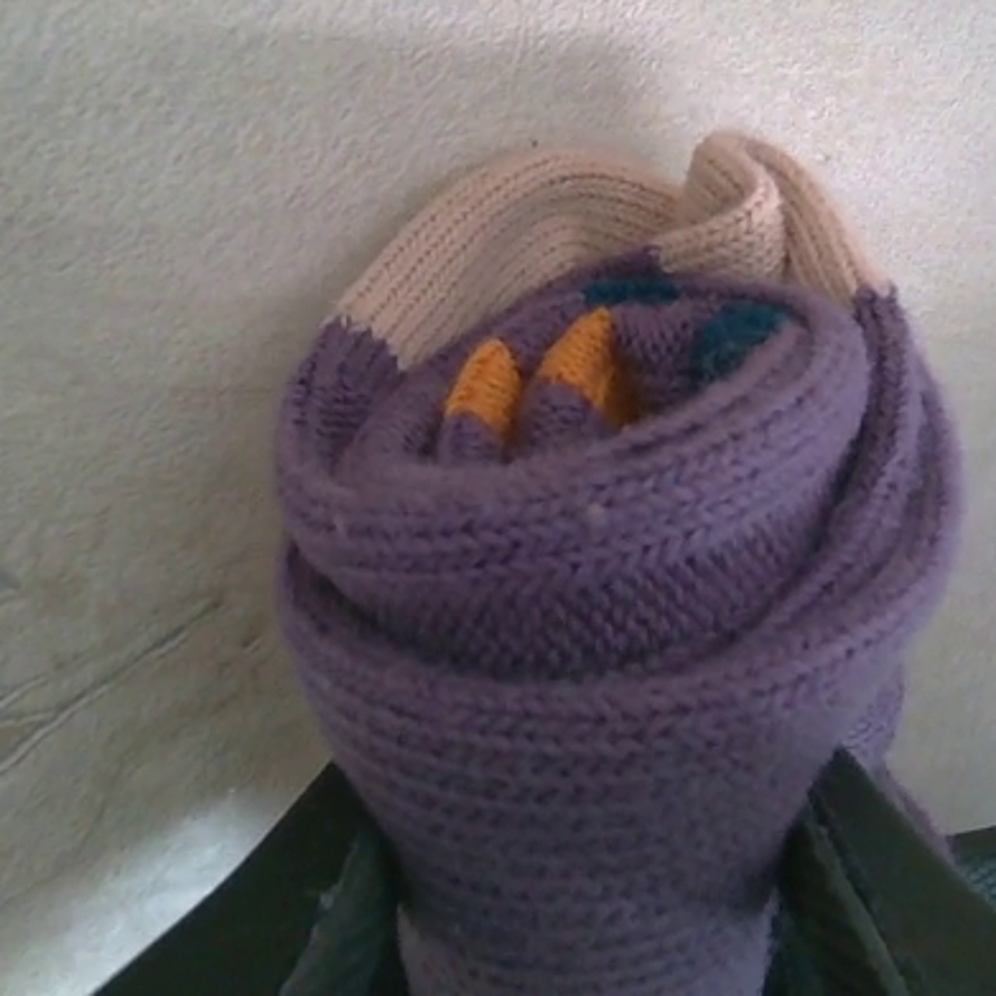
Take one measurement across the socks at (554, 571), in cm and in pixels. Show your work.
Real size ≈ 5.2 cm
Edges: (281, 583), (950, 555)
Size in pixels = √((950 - 281)² + (583 - 555)²) = 670 px
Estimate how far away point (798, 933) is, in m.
0.068
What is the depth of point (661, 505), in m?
0.067
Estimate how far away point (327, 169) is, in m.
0.097
